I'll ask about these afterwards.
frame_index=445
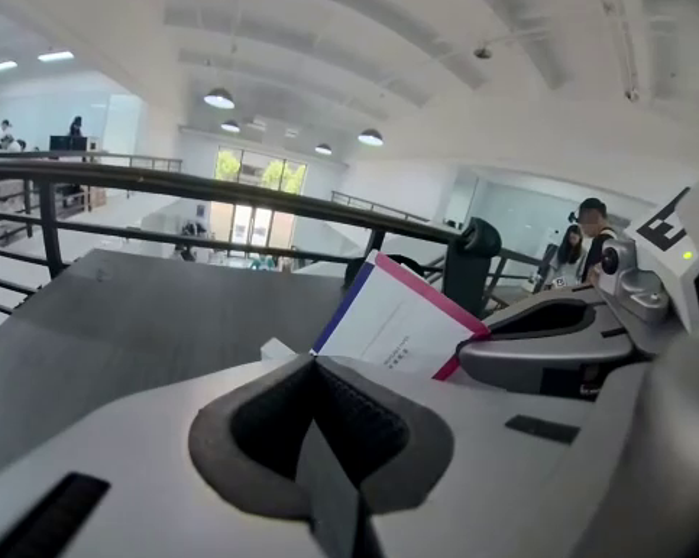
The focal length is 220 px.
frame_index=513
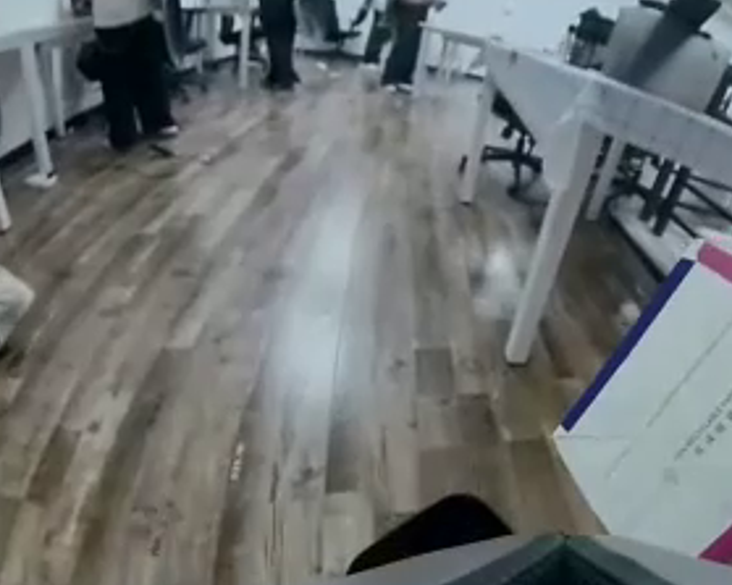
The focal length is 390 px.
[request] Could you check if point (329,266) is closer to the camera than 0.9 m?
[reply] no
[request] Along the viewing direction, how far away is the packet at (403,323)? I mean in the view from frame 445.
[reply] Its depth is about 0.16 m.
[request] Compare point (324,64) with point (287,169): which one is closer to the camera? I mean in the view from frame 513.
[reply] The closer one is point (287,169).
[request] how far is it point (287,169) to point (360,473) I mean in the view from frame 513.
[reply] It's about 1.65 m.
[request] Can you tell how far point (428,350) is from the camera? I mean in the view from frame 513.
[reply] 1.08 m, roughly.
